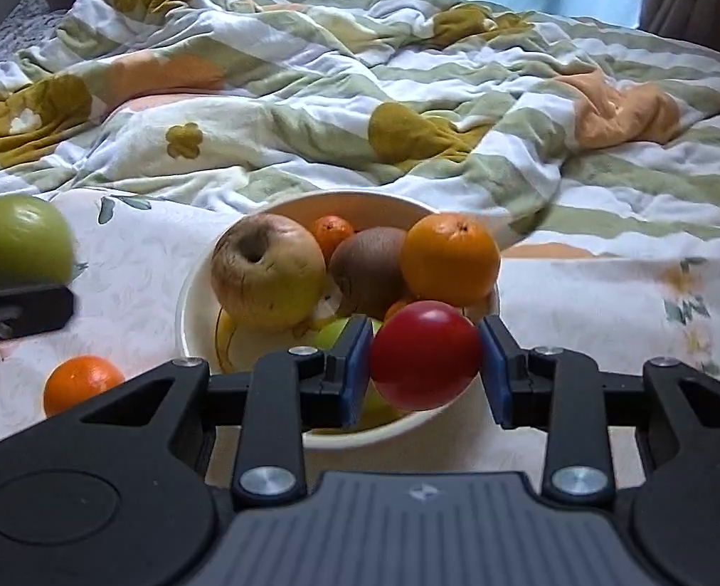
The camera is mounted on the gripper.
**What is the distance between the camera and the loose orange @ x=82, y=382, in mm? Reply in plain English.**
The loose orange @ x=82, y=382 is at a depth of 277mm.

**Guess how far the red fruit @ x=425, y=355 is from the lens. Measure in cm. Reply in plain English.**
The distance between the lens and the red fruit @ x=425, y=355 is 12.9cm.

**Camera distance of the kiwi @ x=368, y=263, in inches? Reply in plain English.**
The kiwi @ x=368, y=263 is at a depth of 12.6in.

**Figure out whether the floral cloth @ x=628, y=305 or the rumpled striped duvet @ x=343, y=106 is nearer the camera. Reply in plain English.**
Of the rumpled striped duvet @ x=343, y=106 and the floral cloth @ x=628, y=305, the shallower in depth is the floral cloth.

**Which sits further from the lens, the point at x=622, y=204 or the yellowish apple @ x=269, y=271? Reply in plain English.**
In terms of distance to the camera, between the yellowish apple @ x=269, y=271 and the point at x=622, y=204 the larger belongs to the point at x=622, y=204.

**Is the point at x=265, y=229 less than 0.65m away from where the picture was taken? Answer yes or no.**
yes

